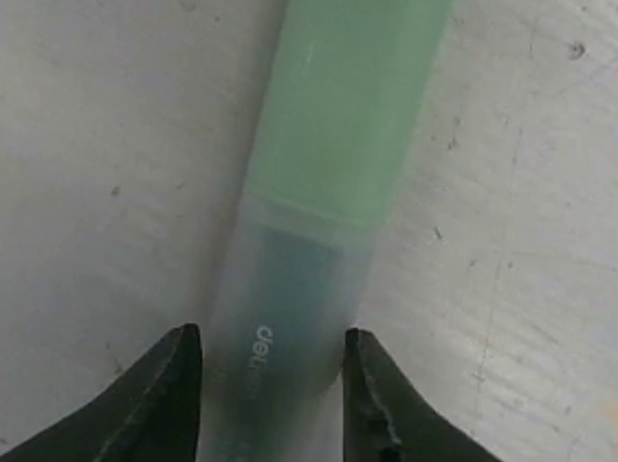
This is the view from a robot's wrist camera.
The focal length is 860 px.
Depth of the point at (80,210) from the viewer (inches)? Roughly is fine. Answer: ~6 inches
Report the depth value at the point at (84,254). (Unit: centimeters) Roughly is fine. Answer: ~16 centimeters
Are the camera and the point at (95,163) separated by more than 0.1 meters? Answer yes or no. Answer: Yes
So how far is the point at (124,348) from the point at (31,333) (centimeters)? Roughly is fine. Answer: ~2 centimeters
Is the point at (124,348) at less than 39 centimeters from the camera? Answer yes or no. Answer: Yes
